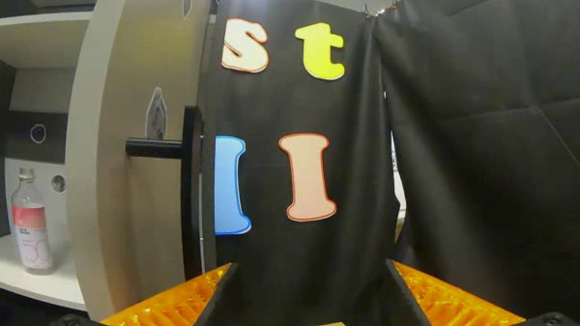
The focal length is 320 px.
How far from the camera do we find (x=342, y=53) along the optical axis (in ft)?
3.547

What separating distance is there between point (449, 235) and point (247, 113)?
2.357 feet

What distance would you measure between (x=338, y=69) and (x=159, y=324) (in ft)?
3.589

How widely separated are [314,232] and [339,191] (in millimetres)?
172

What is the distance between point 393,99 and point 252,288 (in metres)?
0.844

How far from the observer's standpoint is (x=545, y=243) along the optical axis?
50.3cm

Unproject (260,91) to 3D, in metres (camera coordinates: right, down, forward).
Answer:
(-0.095, -0.254, 0.942)

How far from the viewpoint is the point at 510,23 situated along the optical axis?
0.571m

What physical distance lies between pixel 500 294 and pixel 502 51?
71.6 centimetres

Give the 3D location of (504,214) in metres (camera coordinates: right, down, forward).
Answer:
(0.518, 0.157, 0.616)

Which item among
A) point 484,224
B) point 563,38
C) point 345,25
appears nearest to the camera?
point 563,38

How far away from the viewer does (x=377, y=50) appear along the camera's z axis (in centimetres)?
110.4

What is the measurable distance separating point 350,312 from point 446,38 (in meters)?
1.064

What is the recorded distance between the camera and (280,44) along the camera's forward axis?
39.35 inches

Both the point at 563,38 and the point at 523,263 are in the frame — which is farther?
the point at 523,263

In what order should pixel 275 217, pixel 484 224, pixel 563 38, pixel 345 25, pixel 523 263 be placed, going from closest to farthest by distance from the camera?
pixel 563 38 → pixel 523 263 → pixel 484 224 → pixel 275 217 → pixel 345 25

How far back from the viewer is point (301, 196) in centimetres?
93.2

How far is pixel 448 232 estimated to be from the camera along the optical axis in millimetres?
772

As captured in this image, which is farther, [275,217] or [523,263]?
[275,217]

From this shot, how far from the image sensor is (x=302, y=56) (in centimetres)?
101.8

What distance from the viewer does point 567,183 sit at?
46.1cm

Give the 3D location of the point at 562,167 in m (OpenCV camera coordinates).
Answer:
(0.584, 0.030, 0.475)

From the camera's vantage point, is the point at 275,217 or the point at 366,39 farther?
the point at 366,39
